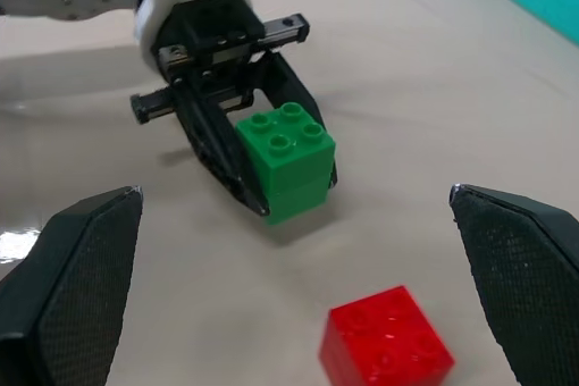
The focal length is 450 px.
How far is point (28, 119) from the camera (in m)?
0.28
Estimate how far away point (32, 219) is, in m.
0.22
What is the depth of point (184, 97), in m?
0.21
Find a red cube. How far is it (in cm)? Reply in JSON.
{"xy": [387, 353], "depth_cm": 14.4}
